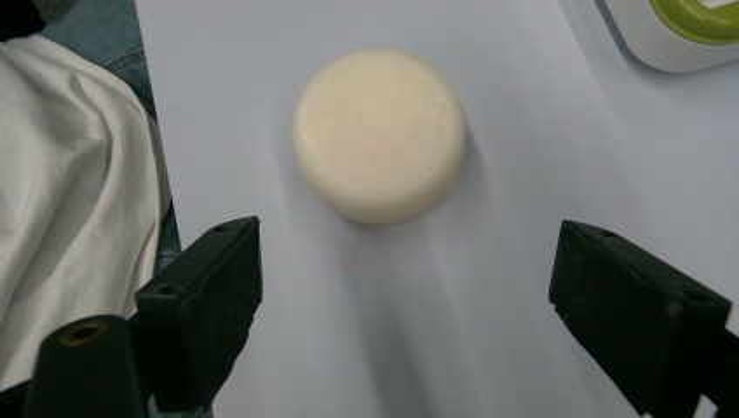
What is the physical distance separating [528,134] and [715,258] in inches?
3.48

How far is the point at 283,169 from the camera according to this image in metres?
0.172

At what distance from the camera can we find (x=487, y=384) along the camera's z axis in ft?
0.489

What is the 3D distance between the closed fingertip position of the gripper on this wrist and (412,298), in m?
0.055

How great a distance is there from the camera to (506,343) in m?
0.152

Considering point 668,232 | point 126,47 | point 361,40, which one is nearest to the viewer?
point 668,232

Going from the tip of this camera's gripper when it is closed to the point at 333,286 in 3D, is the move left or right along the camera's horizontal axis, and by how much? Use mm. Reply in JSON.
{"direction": "left", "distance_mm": 24}

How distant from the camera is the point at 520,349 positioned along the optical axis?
0.151 metres

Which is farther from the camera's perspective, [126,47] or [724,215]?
[126,47]

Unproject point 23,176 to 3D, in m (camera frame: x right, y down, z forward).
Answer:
(-0.215, -0.020, 0.234)

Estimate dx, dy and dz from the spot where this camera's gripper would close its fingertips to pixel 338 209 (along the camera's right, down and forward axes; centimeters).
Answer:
(-2.0, -0.6, 2.8)

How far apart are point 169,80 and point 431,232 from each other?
0.477ft

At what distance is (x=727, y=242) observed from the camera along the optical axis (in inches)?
6.03

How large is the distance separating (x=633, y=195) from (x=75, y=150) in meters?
0.324

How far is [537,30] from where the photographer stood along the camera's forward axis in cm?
17.9

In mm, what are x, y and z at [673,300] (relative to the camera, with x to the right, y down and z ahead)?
(50, 15, 62)

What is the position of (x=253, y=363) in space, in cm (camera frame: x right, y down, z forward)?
(-4.7, 6.4, 15.5)

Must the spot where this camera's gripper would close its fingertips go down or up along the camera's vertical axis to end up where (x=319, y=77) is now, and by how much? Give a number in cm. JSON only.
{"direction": "up", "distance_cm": 5.6}

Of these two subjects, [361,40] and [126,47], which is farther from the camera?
[126,47]

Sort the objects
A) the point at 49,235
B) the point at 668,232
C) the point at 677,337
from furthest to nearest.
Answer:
the point at 49,235 > the point at 668,232 > the point at 677,337

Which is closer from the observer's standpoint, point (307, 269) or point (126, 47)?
point (307, 269)

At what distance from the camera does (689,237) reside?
0.155 m

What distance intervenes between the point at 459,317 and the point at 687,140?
0.126 m

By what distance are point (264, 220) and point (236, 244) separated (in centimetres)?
8.9

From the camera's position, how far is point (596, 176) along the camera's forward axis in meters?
0.162

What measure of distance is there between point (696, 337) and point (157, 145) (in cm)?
32.4

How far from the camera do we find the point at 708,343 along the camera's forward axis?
0.204 feet
